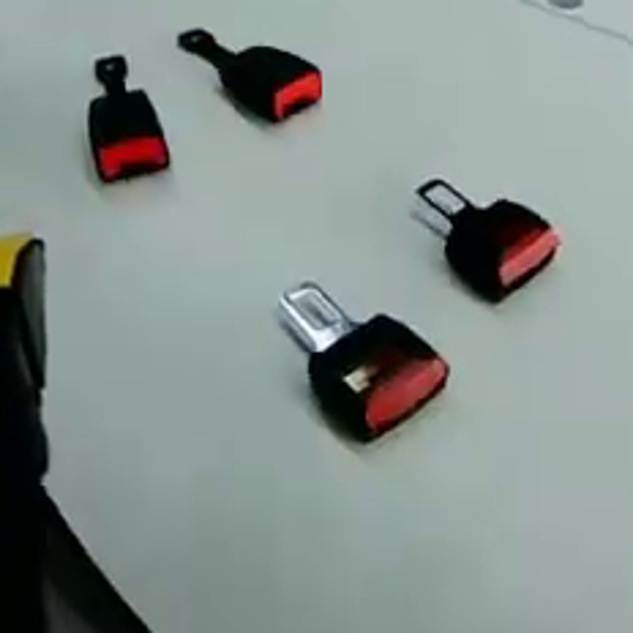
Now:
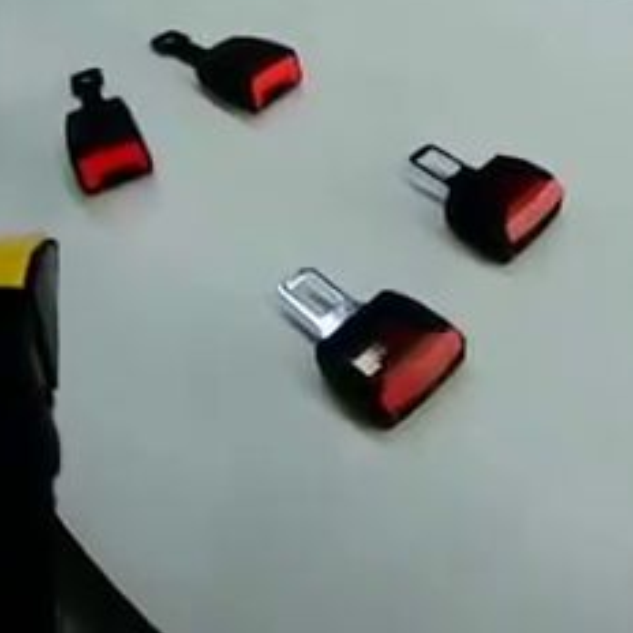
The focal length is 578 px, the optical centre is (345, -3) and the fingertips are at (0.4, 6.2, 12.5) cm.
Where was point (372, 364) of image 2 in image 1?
[360, 382]
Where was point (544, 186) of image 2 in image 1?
[540, 235]
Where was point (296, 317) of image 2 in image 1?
[294, 329]
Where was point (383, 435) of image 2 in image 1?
[363, 448]
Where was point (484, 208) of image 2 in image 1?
[482, 248]
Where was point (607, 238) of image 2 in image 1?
[595, 290]
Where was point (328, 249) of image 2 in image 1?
[330, 267]
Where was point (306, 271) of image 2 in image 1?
[309, 286]
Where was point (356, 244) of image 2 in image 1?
[357, 266]
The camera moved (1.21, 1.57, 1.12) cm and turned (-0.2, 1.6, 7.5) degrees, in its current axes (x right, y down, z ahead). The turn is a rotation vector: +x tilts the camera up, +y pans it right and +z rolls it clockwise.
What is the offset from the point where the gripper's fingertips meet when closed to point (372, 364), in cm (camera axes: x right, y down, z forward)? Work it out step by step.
Match in image 1: (360, 382)
Lens distortion: too large to triangulate
Estimated depth ≈ 19.0 cm
Right of the camera ≈ 1.0 cm
Down from the camera ≈ 14.2 cm
Offset = (right, down, depth) − fingertips = (1.0, 14.2, 19.0) − (0.4, 6.2, 12.5) = (0.6, 8.0, 6.5) cm
Would the fingertips close on that exact spot? no
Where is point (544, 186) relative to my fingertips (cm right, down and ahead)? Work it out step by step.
Match in image 1: (540, 235)
Lens distortion: too large to triangulate
Estimated depth ≈ 26.9 cm
Right of the camera ≈ 10.0 cm
Down from the camera ≈ 9.6 cm
Offset = (right, down, depth) − fingertips = (10.0, 9.6, 26.9) − (0.4, 6.2, 12.5) = (9.6, 3.4, 14.4) cm
Would the fingertips close on that exact spot? no
